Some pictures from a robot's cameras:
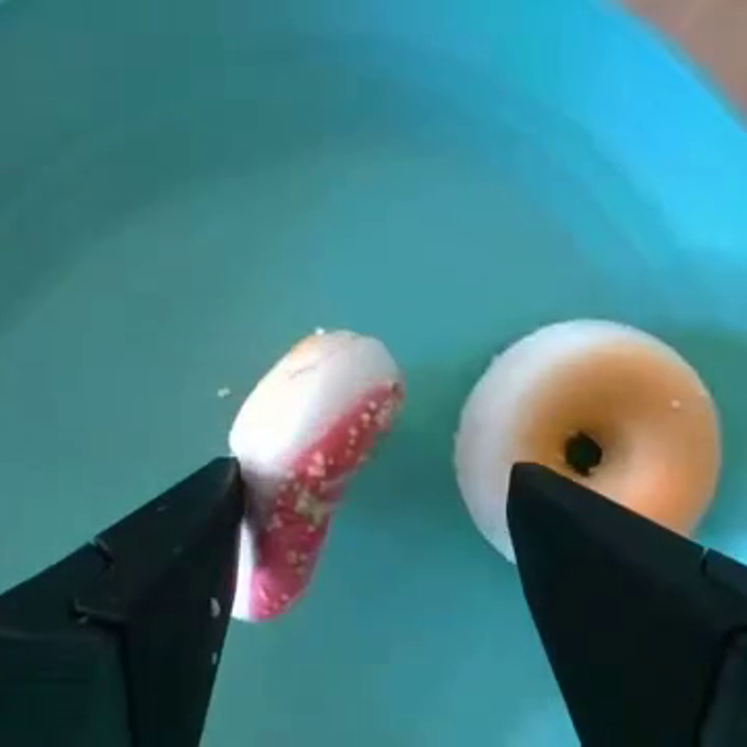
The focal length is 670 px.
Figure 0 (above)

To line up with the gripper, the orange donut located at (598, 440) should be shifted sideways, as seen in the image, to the left.
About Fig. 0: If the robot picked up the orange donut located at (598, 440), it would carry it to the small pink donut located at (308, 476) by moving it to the left in the frame.
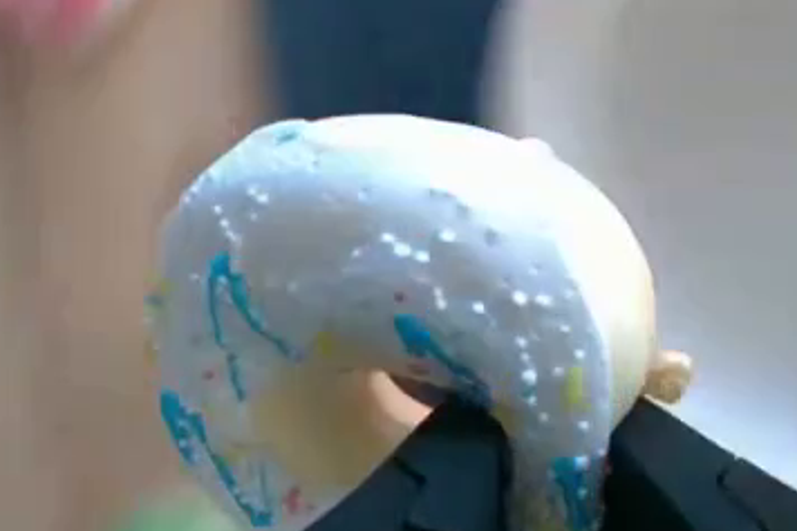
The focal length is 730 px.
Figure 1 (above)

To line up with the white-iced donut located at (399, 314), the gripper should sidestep left.
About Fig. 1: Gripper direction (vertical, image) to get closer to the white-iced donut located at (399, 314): up.
